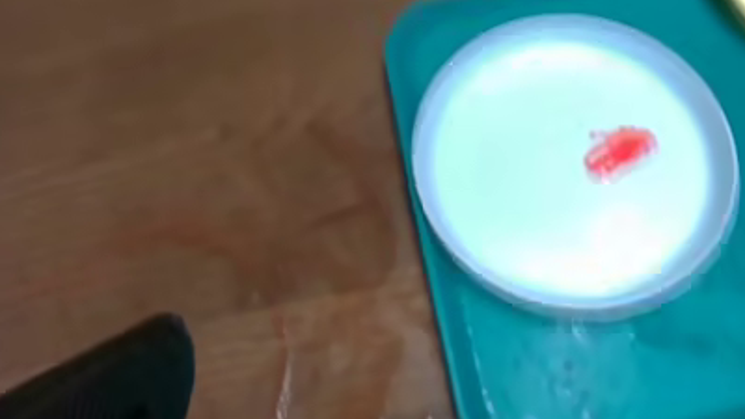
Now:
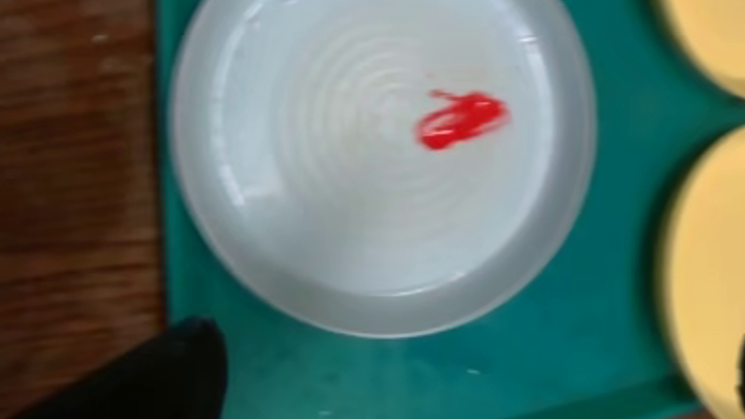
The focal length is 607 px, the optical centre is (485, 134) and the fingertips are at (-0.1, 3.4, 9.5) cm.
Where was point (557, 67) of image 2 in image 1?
[682, 93]
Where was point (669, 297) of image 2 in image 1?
out of view
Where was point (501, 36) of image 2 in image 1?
[628, 85]
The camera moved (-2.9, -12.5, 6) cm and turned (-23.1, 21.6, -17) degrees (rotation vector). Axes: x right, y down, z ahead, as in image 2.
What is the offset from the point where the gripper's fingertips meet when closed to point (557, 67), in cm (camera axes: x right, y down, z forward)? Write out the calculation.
Same point in image 1: (682, 93)
Lens distortion: small
Corrected for the turn = (682, 93) rotated by (23.1, -21.6, 17) degrees = (496, -133)
Shift in y = -133 - 67 = -200 px
Pixels from centre = -133 - 134 = -267 px
Depth = (focal length * move down - pixels from centre * move ahead) / shift = (607 * (-12.5) - (-267) * 6) / (-200) = (-7587.5 - (-1602)) / (-200) = -5985.5 / (-200) = 29.9 cm
Right of the camera = (x - centre x) * depth / focal length = (557 - 485) * 29.9 / 607 = 3.5 cm
Down from the camera = (y - centre y) * depth / focal length = (67 - 134) * 29.9 / 607 = -3.3 cm
From the fingertips = (right, down, depth) - fingertips = (3.5, -3.3, 29.9) - (-0.1, 3.4, 9.5) = (3.6, -6.7, 20.4) cm
Would the fingertips close on that exact spot? no
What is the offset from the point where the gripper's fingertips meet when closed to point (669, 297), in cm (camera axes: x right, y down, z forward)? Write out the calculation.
Same point in image 1: out of view, so can't triangulate
Estimated depth ≈ 32.0 cm
Right of the camera = (x - centre x) * depth / focal length = (669 - 485) * 32.0 / 607 = 9.7 cm
Down from the camera = (y - centre y) * depth / focal length = (297 - 134) * 32.0 / 607 = 8.6 cm
From the fingertips = (right, down, depth) - fingertips = (9.7, 8.6, 32.0) - (-0.1, 3.4, 9.5) = (9.8, 5.2, 22.5) cm
Would the fingertips close on that exact spot? no
